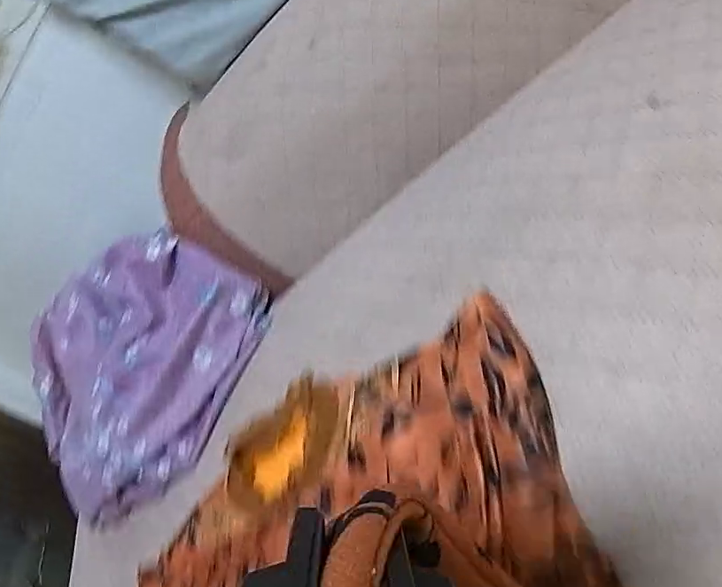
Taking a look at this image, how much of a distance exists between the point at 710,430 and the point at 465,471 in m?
0.133

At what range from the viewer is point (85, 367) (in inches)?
30.65

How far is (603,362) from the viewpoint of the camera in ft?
0.922

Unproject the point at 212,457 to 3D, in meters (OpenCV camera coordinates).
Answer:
(-0.164, 0.177, 0.567)

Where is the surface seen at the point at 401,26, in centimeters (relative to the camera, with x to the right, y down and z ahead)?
(4.2, -26.8, 49.9)

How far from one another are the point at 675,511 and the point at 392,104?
45.4 cm

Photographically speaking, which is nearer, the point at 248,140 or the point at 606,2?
the point at 606,2

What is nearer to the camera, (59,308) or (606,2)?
(606,2)

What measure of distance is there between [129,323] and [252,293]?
174 mm

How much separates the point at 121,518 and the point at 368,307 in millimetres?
487

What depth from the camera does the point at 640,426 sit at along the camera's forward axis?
244 mm

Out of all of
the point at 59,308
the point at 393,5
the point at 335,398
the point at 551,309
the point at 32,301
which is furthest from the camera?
the point at 32,301

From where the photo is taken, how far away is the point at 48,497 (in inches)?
44.40

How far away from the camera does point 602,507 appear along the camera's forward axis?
235 mm

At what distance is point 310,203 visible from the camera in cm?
60.7

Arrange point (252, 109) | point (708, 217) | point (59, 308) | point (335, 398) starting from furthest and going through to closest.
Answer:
point (59, 308) → point (252, 109) → point (335, 398) → point (708, 217)

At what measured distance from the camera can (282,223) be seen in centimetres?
62.3

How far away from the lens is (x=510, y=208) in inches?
16.18

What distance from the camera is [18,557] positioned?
97.4 centimetres

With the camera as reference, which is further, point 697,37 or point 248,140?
point 248,140

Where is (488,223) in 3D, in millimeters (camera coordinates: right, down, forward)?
(100, -56, 422)

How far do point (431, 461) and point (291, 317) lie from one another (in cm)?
32.8

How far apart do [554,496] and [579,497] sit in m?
0.017
